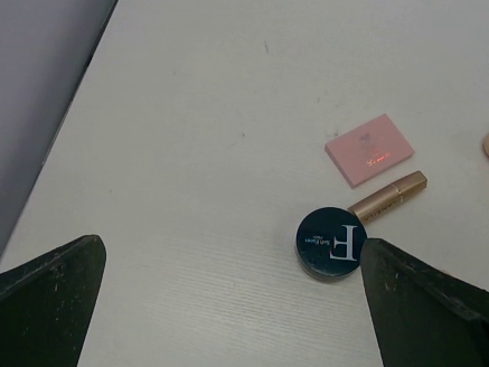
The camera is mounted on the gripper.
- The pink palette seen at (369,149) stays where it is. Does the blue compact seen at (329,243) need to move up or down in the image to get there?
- up
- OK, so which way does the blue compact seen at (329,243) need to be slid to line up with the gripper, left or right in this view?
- left
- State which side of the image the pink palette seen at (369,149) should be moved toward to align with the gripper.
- left
